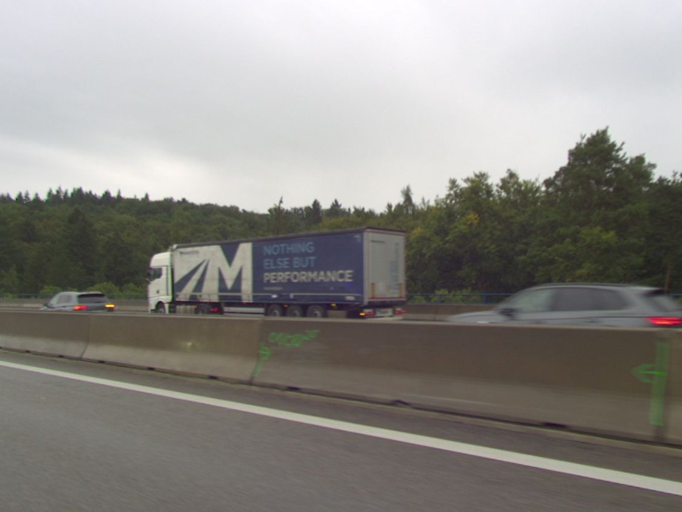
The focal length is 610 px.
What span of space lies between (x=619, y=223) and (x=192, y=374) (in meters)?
31.6

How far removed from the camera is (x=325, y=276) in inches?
986

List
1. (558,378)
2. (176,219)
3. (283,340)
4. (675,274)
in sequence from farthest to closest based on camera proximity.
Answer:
(176,219) → (675,274) → (283,340) → (558,378)

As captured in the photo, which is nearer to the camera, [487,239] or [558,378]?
[558,378]

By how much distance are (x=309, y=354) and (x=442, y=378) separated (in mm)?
2373

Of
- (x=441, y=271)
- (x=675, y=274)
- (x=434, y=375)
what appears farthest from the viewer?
(x=675, y=274)

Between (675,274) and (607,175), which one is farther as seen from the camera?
(675,274)

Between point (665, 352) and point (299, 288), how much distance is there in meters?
21.3

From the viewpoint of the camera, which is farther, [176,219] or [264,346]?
[176,219]

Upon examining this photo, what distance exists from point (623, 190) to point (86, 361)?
3259cm

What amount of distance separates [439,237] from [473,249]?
17073mm

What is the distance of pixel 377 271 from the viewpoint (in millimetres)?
23112

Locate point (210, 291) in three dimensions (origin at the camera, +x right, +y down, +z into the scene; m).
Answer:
(-6.44, 1.73, 30.49)

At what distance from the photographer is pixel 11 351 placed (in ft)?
53.3

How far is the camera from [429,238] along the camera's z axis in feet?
74.1

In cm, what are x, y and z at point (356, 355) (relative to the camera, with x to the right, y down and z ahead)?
(21, 129, 801)

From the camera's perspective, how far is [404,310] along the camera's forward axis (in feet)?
74.3

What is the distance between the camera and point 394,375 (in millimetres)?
7581

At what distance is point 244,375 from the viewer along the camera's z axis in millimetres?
9561

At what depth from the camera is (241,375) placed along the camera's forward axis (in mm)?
9590

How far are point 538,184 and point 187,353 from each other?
37.6 m

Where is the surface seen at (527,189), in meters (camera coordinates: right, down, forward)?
(13.54, -4.71, 43.78)

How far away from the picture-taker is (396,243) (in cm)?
2251
